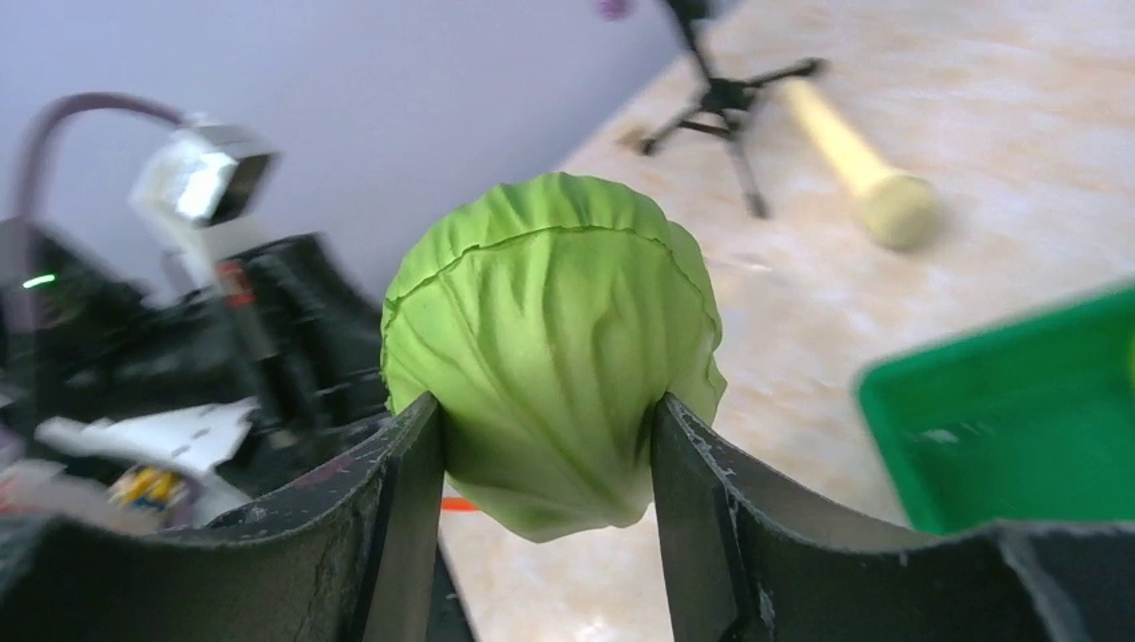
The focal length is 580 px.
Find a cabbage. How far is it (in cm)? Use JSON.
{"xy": [553, 321], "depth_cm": 12.1}
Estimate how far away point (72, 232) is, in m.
0.595
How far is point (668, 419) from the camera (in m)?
0.126
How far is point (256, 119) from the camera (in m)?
0.617
